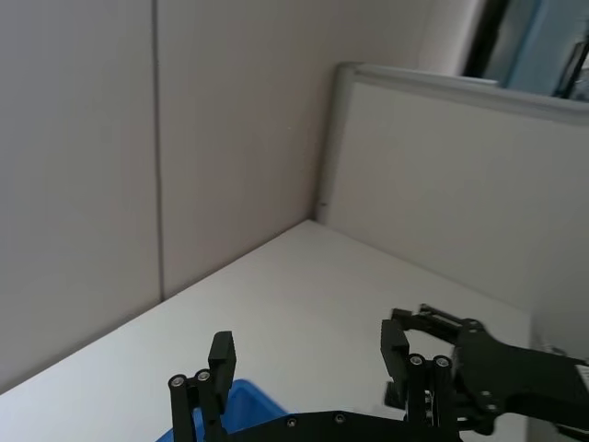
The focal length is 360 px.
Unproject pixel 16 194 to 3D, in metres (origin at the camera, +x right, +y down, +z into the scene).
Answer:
(-0.258, -0.019, 0.330)

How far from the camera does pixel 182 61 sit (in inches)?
17.29

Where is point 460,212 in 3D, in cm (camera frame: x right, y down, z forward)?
(31.4, -0.6, 69.0)

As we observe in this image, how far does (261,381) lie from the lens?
1.442 feet

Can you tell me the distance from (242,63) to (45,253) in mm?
352

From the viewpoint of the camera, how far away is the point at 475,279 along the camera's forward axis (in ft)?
2.32

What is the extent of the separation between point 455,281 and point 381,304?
0.676 ft

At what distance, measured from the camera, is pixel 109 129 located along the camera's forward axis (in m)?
0.39

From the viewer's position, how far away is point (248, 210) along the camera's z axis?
669 mm

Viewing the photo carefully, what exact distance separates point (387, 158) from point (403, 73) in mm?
164

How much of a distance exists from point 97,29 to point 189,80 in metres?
0.12

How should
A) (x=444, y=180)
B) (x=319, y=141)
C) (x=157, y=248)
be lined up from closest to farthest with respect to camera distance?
(x=157, y=248) < (x=444, y=180) < (x=319, y=141)

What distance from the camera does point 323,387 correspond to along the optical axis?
0.45 metres

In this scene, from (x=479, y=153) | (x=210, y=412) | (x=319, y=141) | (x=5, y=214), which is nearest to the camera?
(x=210, y=412)

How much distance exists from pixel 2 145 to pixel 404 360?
359 millimetres

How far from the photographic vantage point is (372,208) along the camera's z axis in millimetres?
785

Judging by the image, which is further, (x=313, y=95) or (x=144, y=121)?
(x=313, y=95)

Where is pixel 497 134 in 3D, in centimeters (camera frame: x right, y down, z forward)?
(34.9, -14.0, 62.3)

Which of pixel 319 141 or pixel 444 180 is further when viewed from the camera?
pixel 319 141

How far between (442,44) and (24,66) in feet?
5.16

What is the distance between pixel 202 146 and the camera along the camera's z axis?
51.4 cm

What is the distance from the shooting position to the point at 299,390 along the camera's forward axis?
0.44 m

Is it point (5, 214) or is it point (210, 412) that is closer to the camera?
point (210, 412)
